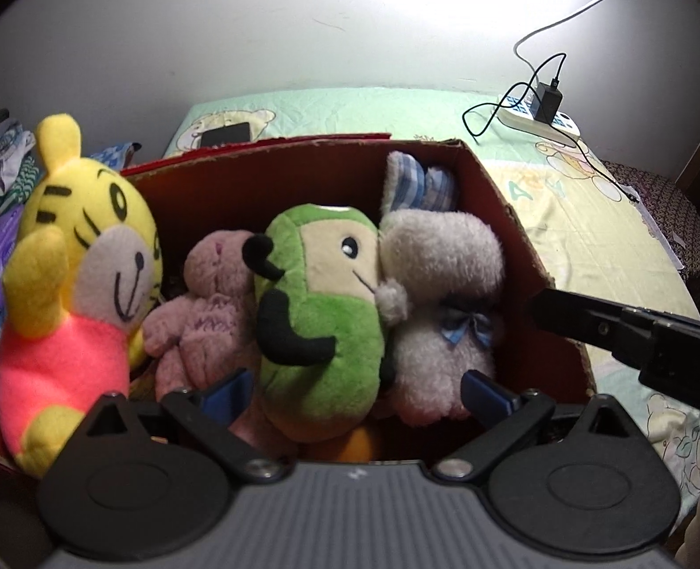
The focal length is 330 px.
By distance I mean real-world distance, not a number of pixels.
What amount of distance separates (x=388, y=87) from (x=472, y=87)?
18.1 centimetres

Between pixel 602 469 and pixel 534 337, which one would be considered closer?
pixel 602 469

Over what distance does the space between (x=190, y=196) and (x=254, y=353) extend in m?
0.11

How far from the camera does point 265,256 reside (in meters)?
0.13

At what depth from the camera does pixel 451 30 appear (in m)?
0.45

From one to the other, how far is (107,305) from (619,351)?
209 millimetres

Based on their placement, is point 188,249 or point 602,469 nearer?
point 602,469

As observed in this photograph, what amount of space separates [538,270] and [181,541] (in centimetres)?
16.8

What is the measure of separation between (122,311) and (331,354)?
10.8 centimetres

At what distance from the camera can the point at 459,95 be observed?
1.795ft

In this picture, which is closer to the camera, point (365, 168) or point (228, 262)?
point (228, 262)

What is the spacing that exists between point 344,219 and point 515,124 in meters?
0.50

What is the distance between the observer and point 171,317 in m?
0.17

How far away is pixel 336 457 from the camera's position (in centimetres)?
15.1

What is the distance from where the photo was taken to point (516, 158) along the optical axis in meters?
0.43

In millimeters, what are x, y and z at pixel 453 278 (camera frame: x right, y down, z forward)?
(48, -3, 150)

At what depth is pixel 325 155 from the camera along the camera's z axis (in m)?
0.20

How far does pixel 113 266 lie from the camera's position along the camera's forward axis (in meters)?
0.12

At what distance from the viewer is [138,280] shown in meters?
0.15

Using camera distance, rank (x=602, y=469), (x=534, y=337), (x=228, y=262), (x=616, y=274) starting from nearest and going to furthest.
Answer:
(x=602, y=469)
(x=534, y=337)
(x=228, y=262)
(x=616, y=274)

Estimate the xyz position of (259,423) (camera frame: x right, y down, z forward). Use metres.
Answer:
(-0.045, 0.068, 0.149)

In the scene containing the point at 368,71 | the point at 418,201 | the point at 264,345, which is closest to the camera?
the point at 264,345

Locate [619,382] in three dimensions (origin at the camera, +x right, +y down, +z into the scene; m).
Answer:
(0.267, 0.096, 0.235)
